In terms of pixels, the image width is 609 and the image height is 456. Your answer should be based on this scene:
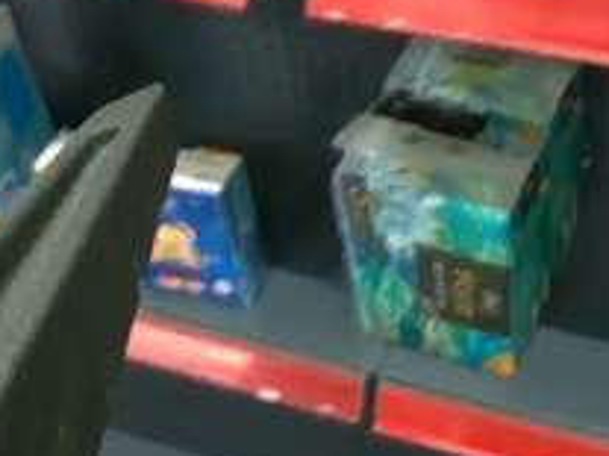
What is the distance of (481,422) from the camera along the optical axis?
697mm

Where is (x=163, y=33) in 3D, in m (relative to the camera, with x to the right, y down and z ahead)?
(-0.124, -0.174, 0.889)

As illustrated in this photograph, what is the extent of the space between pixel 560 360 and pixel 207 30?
0.418 meters

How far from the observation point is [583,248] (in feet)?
2.576

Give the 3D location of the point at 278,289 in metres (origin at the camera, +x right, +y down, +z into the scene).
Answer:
(-0.019, 0.050, 0.795)

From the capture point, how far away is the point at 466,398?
70.4 cm

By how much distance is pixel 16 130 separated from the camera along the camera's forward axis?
2.753ft

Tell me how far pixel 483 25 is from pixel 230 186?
0.999 feet

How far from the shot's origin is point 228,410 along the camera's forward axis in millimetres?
1108

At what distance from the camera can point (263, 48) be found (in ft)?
2.795

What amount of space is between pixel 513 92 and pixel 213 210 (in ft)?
0.756

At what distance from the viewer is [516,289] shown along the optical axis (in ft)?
2.163

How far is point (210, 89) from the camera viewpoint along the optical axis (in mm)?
910

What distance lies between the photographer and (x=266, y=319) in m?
0.774

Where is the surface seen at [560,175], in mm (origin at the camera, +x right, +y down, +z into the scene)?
(192, -38, 705)

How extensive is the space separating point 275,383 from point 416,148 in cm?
23.5
